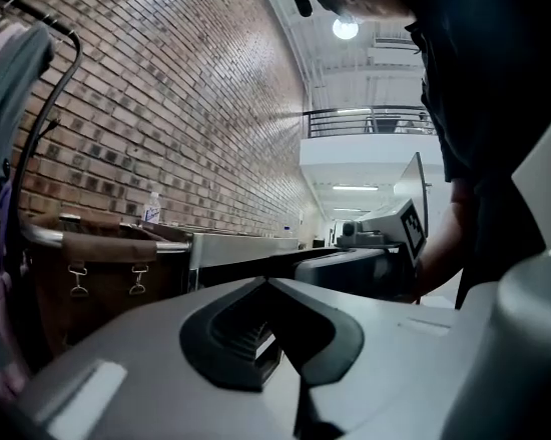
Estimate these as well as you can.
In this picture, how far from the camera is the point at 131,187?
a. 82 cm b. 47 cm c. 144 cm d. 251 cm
b
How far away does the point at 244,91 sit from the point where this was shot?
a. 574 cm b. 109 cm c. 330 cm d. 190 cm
b
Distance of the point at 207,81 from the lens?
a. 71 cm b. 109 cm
a
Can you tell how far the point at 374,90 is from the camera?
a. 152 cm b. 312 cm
b
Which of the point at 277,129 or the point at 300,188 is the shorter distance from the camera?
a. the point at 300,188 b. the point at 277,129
b
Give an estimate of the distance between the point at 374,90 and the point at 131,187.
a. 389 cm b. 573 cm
b
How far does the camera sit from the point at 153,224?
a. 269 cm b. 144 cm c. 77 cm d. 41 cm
d
